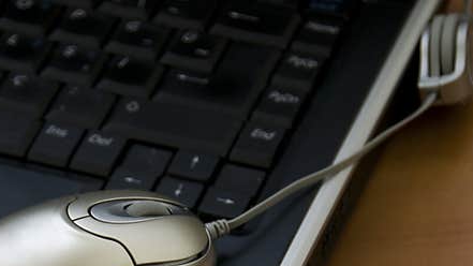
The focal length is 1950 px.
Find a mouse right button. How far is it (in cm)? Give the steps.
Location: (154, 237)
Opposite edges: (75, 224), (208, 242)
Span in pixels = √((208 − 75)² + (242 − 224)²) = 134 px
True span ≈ 4.1 cm
Depth = focal length × true span / span in pixels = 1950 × 4.1 / 134 = 59.7 cm
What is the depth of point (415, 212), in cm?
68.1
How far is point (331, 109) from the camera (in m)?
0.660
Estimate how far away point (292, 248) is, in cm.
61.9
